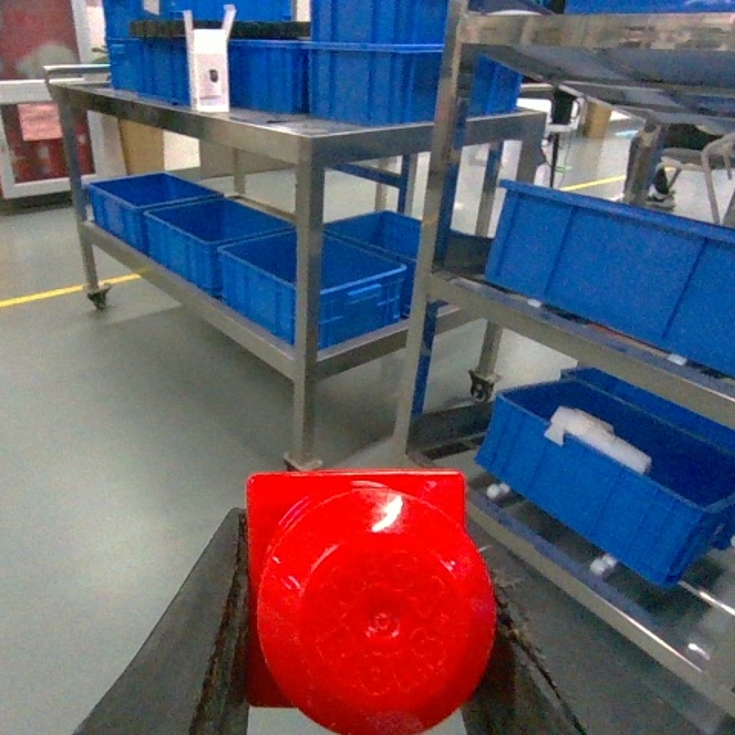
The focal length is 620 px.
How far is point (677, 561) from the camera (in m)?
1.024
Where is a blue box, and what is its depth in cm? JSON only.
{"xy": [672, 282], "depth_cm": 85.3}
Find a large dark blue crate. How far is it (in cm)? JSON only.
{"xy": [118, 210], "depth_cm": 215.9}
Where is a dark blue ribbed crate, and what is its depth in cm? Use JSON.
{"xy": [660, 519], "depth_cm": 101.7}
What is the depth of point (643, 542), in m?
1.050
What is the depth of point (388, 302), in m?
1.570
